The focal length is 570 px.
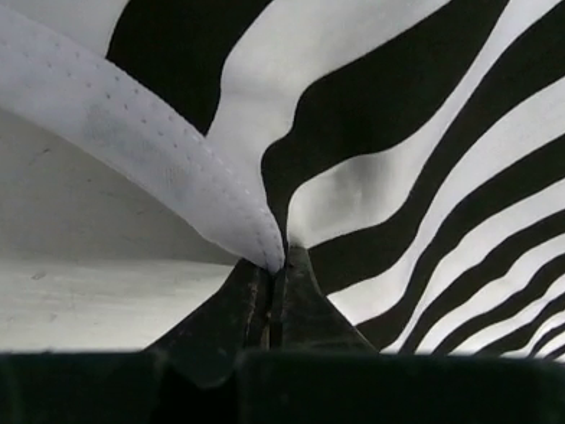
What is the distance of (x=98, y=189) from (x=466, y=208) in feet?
0.355

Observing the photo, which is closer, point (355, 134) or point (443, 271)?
point (355, 134)

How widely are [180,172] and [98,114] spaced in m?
0.020

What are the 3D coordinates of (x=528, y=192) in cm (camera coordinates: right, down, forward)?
(7.8, -0.6, 17.7)

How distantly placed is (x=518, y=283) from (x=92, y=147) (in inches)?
7.39

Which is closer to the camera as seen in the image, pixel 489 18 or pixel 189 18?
pixel 189 18

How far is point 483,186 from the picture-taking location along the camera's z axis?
0.538 ft

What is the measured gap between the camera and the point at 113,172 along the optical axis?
0.114 m

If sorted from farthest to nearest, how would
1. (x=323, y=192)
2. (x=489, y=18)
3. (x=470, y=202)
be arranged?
1. (x=470, y=202)
2. (x=323, y=192)
3. (x=489, y=18)

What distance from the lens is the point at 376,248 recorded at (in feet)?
0.534

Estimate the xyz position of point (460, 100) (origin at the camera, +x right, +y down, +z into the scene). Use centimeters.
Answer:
(4.2, -2.6, 13.0)

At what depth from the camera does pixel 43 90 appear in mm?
91

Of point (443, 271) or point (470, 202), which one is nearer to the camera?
point (470, 202)

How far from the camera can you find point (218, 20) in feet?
0.312

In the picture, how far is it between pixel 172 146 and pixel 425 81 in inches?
2.18

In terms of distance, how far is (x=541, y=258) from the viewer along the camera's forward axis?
220mm

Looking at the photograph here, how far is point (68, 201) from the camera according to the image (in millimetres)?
115

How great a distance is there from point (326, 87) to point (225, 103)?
0.021m

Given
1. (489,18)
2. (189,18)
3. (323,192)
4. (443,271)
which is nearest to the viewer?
(189,18)

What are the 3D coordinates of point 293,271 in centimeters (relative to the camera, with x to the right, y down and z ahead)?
(0.2, 1.3, 12.1)

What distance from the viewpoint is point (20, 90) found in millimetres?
90

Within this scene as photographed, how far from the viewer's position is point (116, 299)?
144mm

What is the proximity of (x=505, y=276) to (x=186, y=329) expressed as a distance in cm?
16.5
